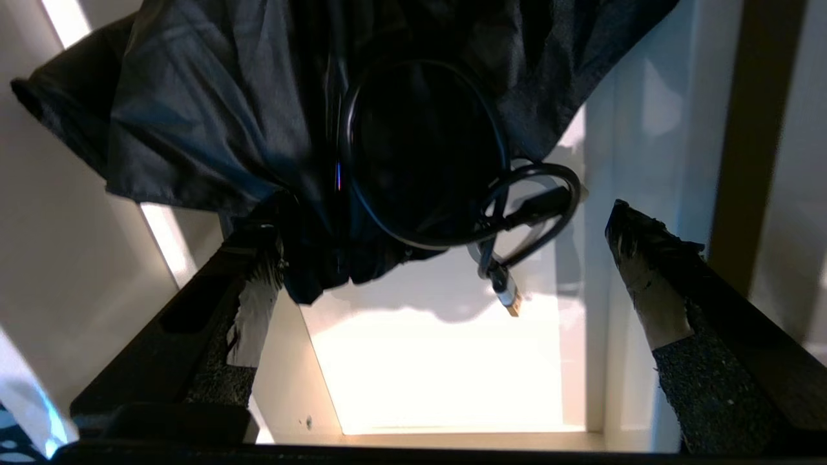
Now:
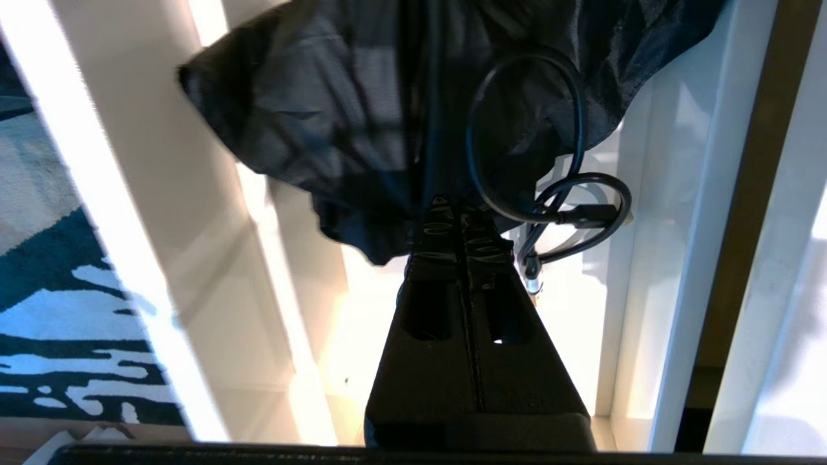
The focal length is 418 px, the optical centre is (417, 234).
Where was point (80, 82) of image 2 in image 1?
out of view
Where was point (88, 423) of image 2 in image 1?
out of view
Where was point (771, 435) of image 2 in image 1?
out of view
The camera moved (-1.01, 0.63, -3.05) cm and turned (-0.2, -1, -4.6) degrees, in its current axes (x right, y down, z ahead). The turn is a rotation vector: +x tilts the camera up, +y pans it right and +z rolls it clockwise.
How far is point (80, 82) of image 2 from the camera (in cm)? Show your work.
In image 1: out of view, so can't triangulate
Depth by eye ≈ 12.3 cm
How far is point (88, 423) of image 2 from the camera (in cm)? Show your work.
In image 1: out of view, so can't triangulate
Depth by eye ≈ 92.4 cm
